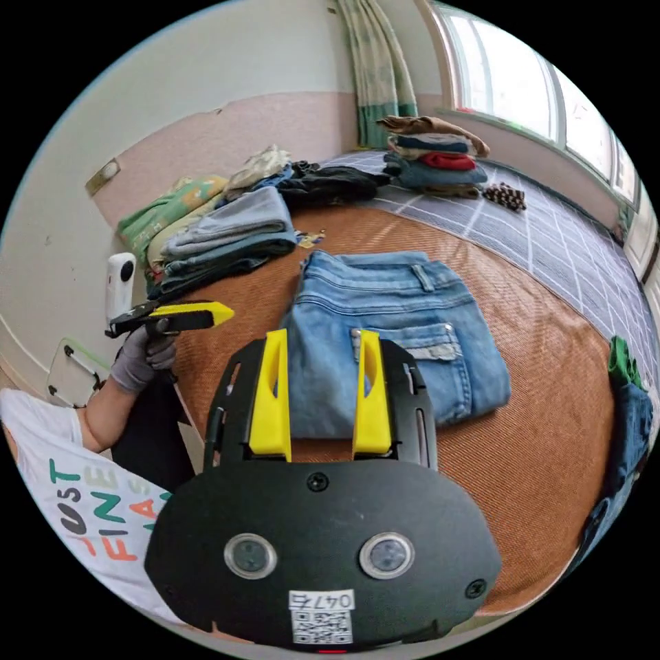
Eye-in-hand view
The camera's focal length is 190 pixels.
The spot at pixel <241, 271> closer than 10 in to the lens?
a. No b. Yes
a
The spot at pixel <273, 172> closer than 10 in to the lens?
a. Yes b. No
b
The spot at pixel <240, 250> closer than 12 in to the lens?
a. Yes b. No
b
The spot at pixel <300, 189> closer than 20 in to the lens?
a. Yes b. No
b
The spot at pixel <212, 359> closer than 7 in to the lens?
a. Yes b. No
b
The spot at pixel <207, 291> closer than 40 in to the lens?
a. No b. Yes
b
